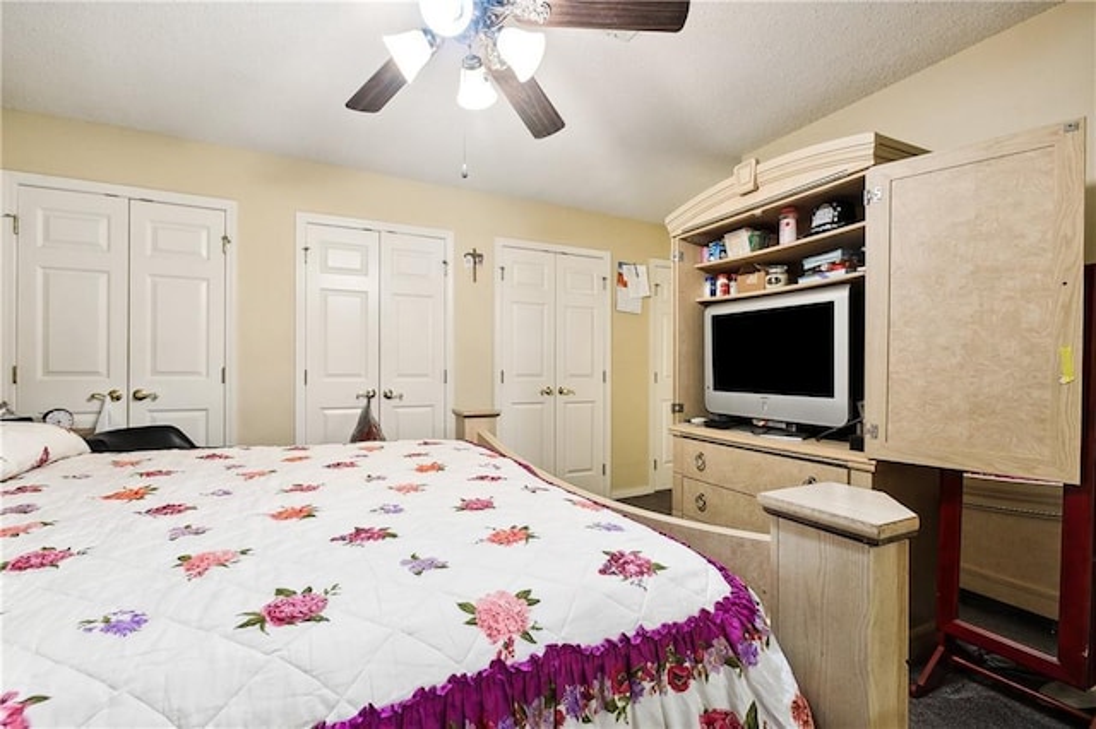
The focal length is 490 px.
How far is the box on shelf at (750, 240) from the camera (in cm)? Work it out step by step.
Edges: (724, 248), (770, 233)
True size ≈ 25.4 cm
Apparent size = √((770 - 724)² + (248 - 233)²) = 48 px
Depth = focal length × true size / apparent size = 490 × 25.4 / 48 = 259.3 cm
